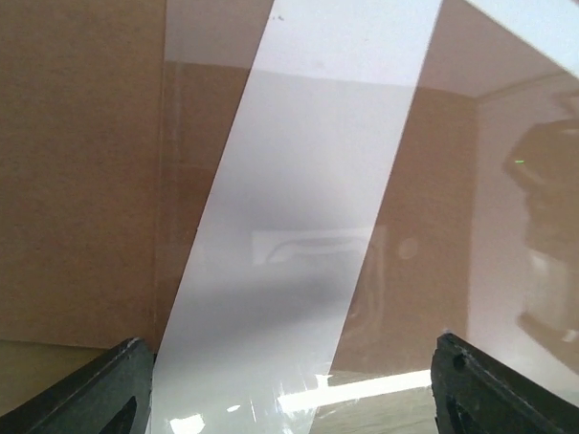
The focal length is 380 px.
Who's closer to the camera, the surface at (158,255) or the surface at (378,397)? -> The surface at (158,255).
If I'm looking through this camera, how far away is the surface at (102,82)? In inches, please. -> 3.5 inches.
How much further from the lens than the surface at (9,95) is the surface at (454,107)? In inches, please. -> 1.6 inches.
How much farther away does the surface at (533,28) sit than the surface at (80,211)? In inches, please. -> 1.8 inches.
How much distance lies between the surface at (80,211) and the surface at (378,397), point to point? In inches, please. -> 4.0 inches.
